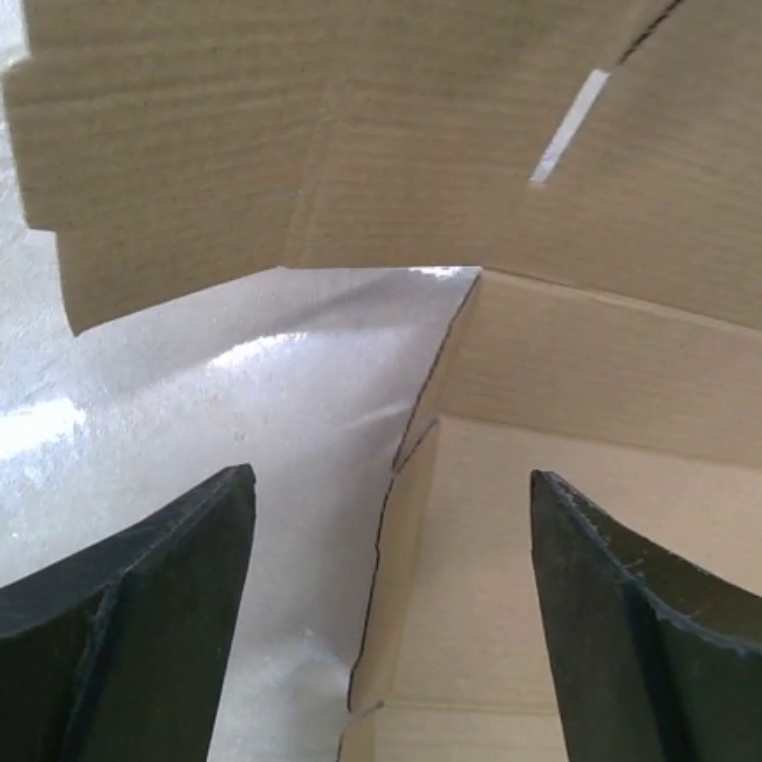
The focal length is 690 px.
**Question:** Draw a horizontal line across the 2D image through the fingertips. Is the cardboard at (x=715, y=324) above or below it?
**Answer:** Above.

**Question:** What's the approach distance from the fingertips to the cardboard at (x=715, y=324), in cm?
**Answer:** 6.6 centimetres.

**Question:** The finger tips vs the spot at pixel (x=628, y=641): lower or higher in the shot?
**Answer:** Higher.

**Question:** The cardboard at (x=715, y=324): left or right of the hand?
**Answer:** Right.

